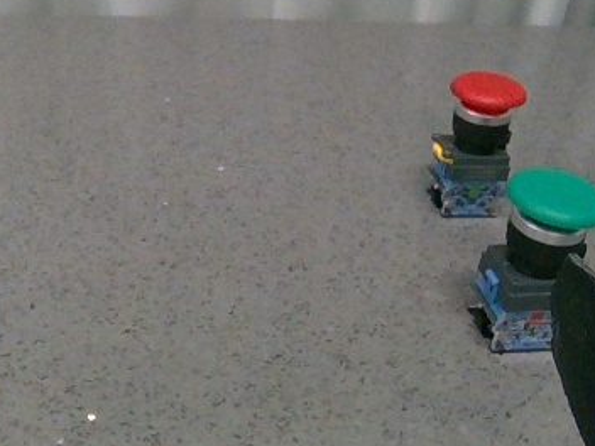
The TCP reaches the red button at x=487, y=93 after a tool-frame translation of 141 mm right, 81 mm down and 237 mm forward.
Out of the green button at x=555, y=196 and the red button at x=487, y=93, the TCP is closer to the green button.
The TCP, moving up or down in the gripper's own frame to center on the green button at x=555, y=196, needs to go 81 mm down.
